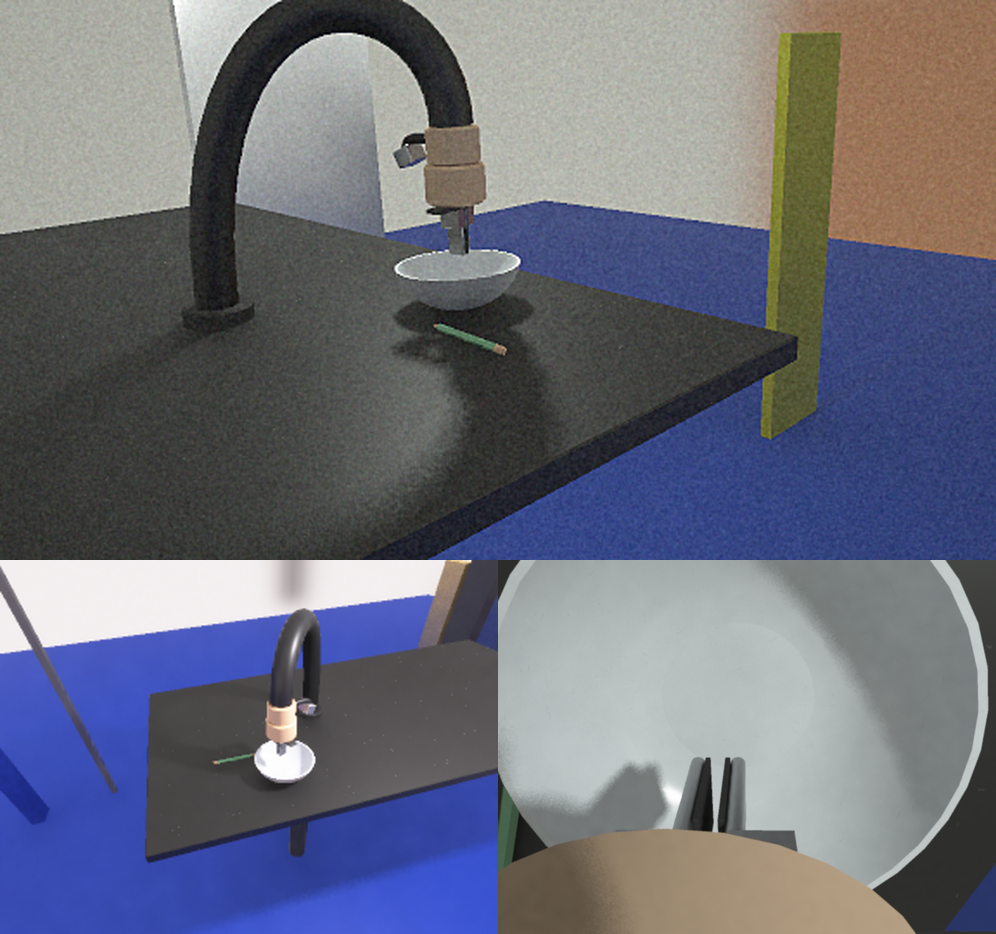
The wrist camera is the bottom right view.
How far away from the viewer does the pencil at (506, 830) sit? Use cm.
About 20.8cm
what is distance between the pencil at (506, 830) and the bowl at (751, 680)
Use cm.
About 14.3cm
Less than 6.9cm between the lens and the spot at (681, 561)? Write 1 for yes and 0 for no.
0
